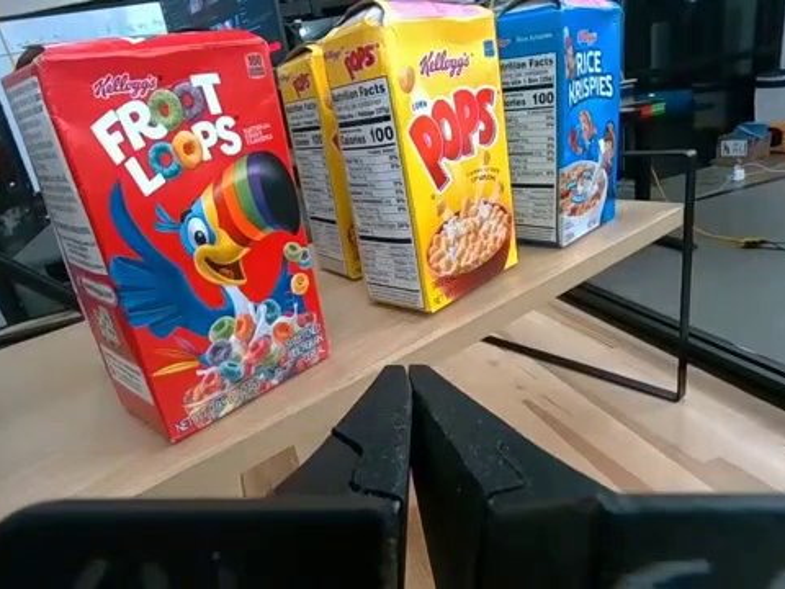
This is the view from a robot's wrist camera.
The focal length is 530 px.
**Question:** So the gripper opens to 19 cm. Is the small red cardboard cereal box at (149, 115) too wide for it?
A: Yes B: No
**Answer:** B

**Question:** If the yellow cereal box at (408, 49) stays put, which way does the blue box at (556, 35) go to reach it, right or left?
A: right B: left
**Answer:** B

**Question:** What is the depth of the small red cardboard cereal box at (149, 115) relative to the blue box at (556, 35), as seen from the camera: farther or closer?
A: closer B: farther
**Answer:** A

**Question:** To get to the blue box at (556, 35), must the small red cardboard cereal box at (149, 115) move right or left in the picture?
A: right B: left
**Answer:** A

